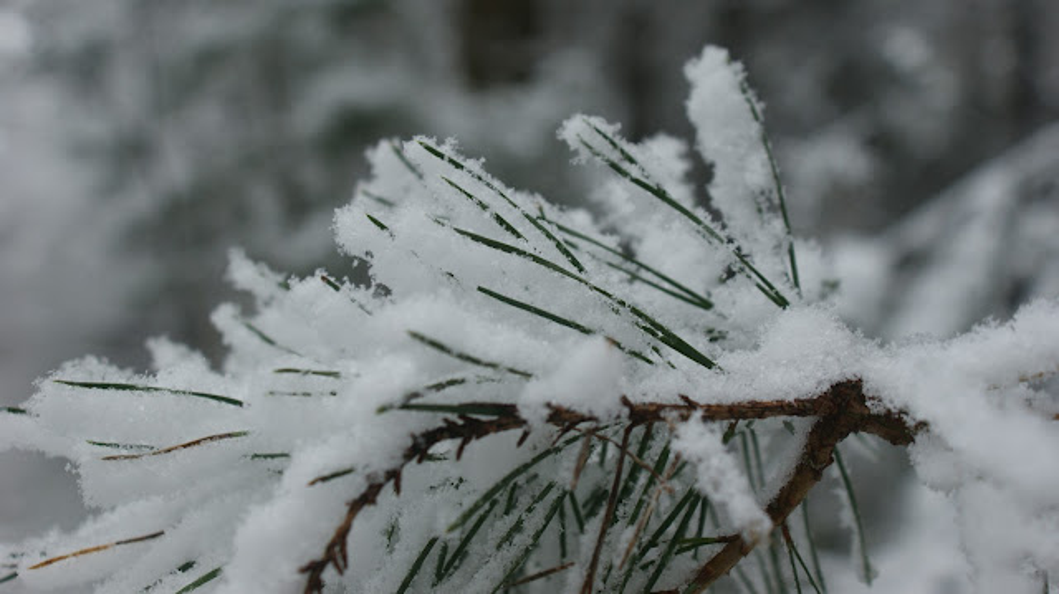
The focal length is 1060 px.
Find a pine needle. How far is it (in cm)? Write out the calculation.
Location: (149, 389)
Opposite edges: (53, 379), (242, 401)
Apparent size = sqrt((242 - 53)^2 + (401 - 379)^2) = 190 px
Actual size: about 3.1 cm
Depth = focal length * actual size / apparent size = 1060 * 3.1 / 190 = 17.3 cm
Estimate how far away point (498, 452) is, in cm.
17.3
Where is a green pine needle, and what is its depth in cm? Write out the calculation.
Location: (685, 214)
Opposite edges: (579, 136), (790, 303)
Apparent size = sqrt((790 - 579)^2 + (303 - 136)^2) = 269 px
Actual size: about 5.4 cm
Depth = focal length * actual size / apparent size = 1060 * 5.4 / 269 = 21.3 cm
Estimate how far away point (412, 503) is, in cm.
18.1
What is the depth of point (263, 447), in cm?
17.3
